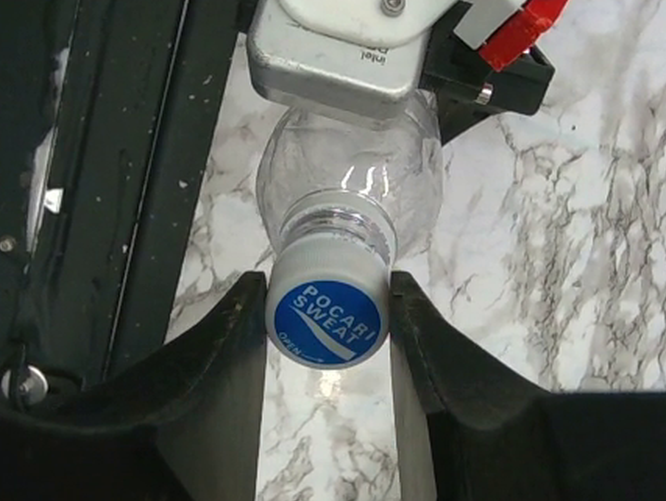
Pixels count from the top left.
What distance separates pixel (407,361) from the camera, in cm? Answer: around 9.1 centimetres
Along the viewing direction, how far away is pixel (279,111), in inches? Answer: around 15.7 inches
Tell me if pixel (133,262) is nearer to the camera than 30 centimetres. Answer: no
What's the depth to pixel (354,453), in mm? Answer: around 463 millimetres
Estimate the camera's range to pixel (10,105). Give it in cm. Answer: around 38.9 centimetres
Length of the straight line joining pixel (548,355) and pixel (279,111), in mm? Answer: around 262 millimetres
